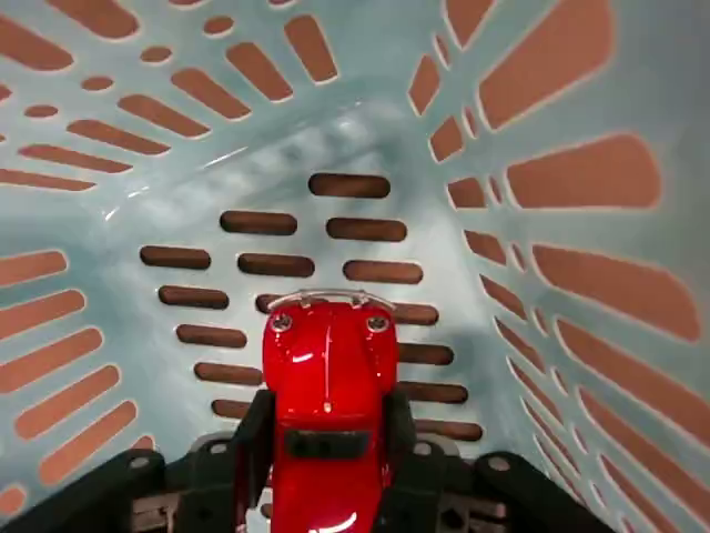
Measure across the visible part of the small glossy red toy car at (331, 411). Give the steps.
Real span ≈ 3.4 cm
Endpoints: (275, 411), (386, 411)
Apparent span = 386 − 275 = 111 px
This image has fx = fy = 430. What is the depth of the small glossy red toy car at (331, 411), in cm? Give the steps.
Depth = focal length × real span ÷ apparent span = 430 × 3.4 ÷ 111 = 13.2 cm
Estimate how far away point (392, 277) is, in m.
0.206
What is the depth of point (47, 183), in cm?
16.9
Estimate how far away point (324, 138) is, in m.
0.196
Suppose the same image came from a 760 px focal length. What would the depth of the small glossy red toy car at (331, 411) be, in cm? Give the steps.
Depth = focal length × real span ÷ apparent span = 760 × 3.4 ÷ 111 = 23.3 cm
